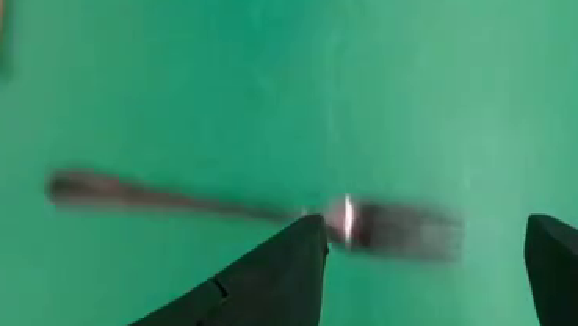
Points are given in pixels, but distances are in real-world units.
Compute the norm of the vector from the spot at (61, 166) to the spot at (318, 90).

0.14 m

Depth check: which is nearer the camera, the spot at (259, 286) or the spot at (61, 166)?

the spot at (259, 286)

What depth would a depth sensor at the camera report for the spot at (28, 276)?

0.29 m

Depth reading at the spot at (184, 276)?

0.27 m

